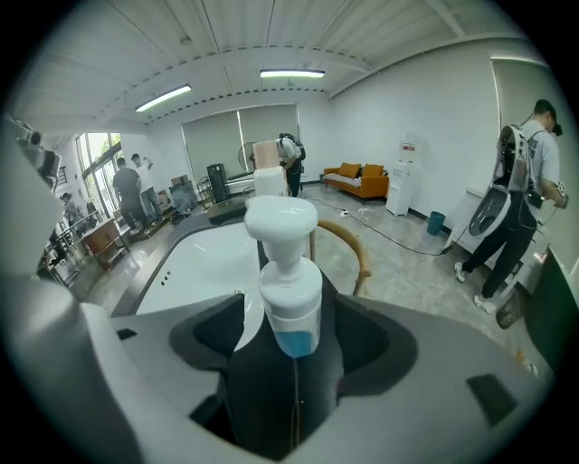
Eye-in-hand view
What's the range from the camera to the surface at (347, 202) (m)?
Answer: 2.560 metres, roughly.
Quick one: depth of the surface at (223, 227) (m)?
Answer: 0.491 metres or so.
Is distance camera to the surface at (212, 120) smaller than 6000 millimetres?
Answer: Yes
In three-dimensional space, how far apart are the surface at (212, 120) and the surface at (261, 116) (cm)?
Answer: My estimate is 142.8 centimetres.
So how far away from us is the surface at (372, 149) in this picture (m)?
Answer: Approximately 2.404 metres.
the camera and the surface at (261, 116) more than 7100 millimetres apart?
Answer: No
